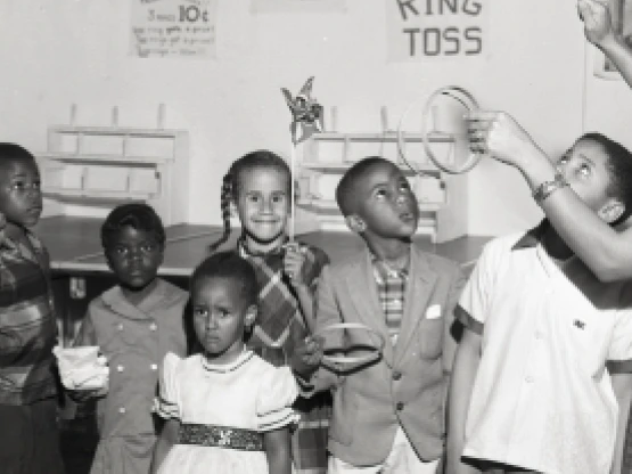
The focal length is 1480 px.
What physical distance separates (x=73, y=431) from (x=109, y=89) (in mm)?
1587

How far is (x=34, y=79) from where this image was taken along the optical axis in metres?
6.81

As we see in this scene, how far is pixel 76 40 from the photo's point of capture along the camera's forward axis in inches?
264

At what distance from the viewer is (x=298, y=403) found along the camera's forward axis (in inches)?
147

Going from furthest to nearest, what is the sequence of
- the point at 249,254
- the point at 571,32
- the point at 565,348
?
the point at 571,32 → the point at 249,254 → the point at 565,348

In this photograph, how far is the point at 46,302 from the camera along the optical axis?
3.79 metres

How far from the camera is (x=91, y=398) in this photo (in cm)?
363

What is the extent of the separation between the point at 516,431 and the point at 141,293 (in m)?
1.11

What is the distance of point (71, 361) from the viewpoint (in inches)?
140

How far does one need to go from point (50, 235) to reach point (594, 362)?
3.56 metres

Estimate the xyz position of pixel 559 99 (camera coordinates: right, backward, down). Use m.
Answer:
(0.95, -5.85, -0.54)

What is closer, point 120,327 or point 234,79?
point 120,327

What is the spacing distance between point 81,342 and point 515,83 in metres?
2.78

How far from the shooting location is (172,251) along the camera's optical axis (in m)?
5.62

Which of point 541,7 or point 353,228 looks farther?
point 541,7

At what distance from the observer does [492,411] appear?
3.08m

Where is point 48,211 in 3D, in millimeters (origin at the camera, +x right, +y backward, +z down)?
(-1234, -6774, -119)

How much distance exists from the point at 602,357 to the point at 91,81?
410 centimetres

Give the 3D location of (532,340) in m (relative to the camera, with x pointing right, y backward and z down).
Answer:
(0.44, -3.06, 0.21)

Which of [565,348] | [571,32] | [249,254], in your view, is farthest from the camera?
[571,32]

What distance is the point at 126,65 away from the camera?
6.64 metres

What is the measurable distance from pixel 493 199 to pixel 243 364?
2.88 m

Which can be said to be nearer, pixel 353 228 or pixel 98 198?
pixel 353 228
